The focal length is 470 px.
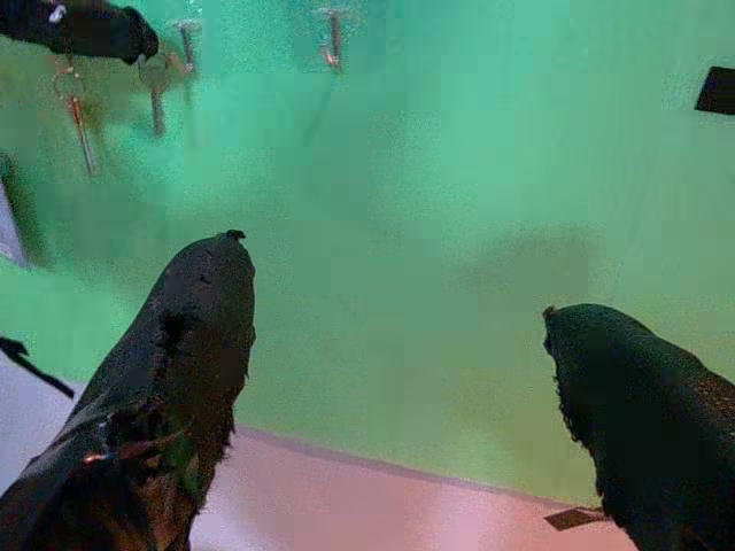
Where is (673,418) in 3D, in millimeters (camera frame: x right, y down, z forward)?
(43, 21, 65)

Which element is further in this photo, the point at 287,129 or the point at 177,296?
the point at 287,129

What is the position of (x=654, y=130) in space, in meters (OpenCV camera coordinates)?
(0.130, -0.064, 0.211)

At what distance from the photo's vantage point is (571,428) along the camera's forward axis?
88 millimetres

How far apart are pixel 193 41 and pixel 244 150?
63 millimetres

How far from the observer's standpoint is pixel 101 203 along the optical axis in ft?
1.070

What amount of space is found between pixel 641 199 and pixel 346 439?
0.263 meters

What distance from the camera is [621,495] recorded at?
0.072 m

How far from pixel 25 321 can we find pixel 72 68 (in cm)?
25.2

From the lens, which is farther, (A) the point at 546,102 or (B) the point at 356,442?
(B) the point at 356,442

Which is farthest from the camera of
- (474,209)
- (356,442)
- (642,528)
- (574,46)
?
(356,442)

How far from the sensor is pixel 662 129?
0.210 metres

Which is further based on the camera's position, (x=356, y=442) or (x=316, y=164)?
(x=356, y=442)

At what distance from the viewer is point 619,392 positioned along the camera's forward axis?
75 millimetres

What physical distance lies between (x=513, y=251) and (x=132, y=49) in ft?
0.741

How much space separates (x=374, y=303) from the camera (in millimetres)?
298

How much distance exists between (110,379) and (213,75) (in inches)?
9.44

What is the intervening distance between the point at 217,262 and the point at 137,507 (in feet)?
0.139

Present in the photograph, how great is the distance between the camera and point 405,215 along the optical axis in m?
0.265

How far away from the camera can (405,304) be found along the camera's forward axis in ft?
0.956

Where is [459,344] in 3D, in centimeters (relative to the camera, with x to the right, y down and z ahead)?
(5.7, 4.7, 29.2)

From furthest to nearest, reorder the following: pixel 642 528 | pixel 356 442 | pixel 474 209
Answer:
1. pixel 356 442
2. pixel 474 209
3. pixel 642 528

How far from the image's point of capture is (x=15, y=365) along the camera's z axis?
462 mm
